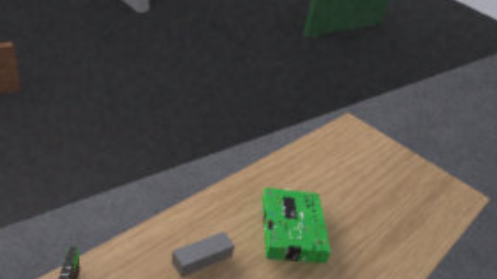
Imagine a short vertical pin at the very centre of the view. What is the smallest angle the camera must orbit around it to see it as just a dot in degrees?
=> 55°
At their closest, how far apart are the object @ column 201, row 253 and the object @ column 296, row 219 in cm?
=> 4 cm
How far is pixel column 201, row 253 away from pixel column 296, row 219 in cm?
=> 14 cm
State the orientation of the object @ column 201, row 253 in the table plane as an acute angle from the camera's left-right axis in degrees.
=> 34°
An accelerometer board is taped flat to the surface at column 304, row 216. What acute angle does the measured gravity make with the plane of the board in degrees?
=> 90°
